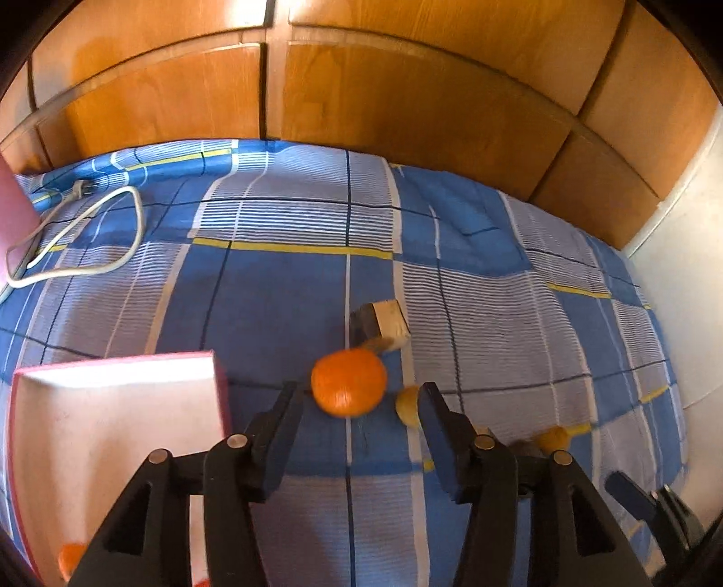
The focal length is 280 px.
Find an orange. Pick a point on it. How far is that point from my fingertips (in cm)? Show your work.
Where the fingertips would meet: pixel (358, 386), depth: about 13.1 cm
Orange: pixel (347, 379), depth: about 13.4 cm
Ahead = object depth - fingertip depth = 13.4 - 13.1 = 0.3 cm
Right of the fingertips: about -0.5 cm
Down from the fingertips: about -0.3 cm
Distance = sqrt(ahead^2 + right^2 + down^2) = sqrt(0.3^2 + (-0.5)^2 + (-0.3)^2) = 0.7 cm
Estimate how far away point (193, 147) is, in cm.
23.6
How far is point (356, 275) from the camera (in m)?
0.21
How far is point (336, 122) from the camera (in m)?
0.25
